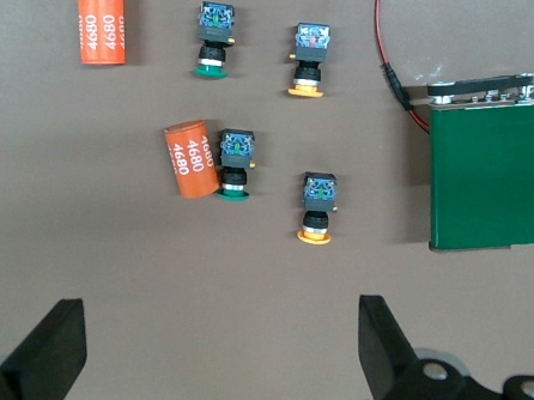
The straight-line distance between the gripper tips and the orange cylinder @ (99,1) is 397 mm.
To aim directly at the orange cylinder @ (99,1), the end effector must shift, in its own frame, up.
